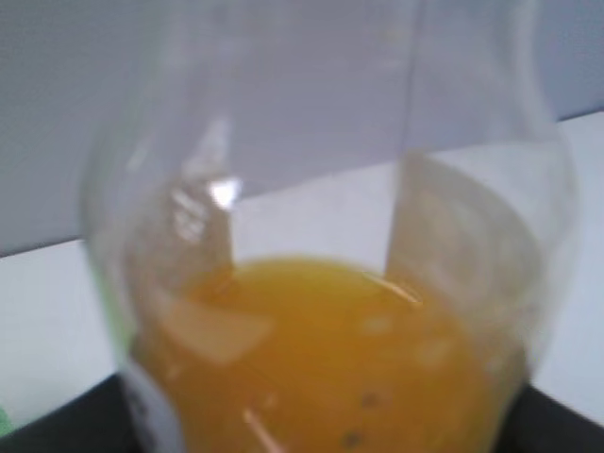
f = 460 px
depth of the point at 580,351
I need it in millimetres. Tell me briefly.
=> Seen from the camera, the point at 580,351 lies at a depth of 226 mm.
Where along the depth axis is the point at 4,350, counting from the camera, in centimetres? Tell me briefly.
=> From the viewpoint of this photo, the point at 4,350 is 21.6 cm away.
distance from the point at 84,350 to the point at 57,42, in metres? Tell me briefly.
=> Going straight from the point at 84,350 to the point at 57,42 covers 0.147 m.
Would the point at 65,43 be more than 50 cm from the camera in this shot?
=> no
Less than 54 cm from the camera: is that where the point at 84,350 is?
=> yes
